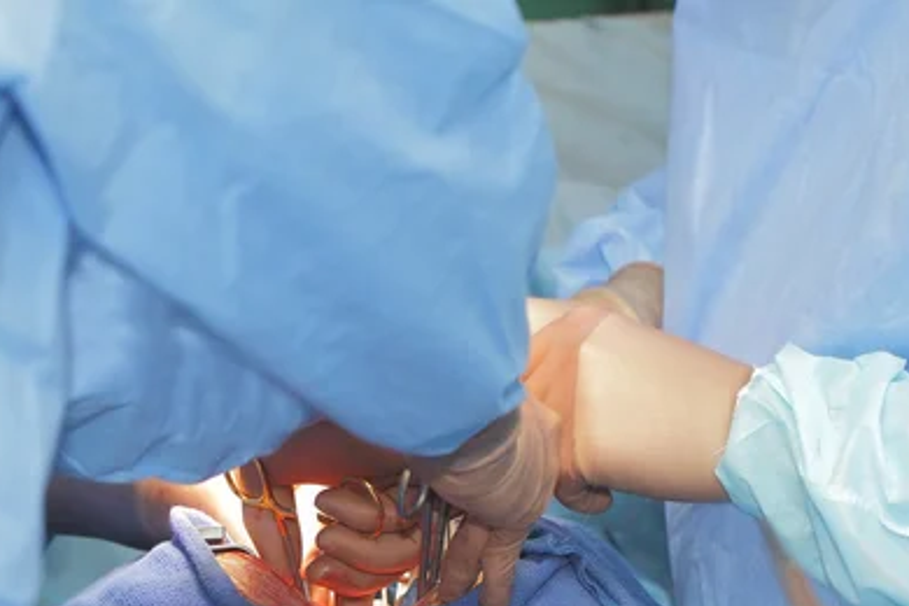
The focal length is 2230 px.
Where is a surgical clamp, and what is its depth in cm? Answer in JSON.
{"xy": [427, 530], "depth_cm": 120.8}
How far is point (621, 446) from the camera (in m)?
1.26
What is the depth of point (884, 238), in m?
1.33
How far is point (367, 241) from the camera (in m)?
0.91
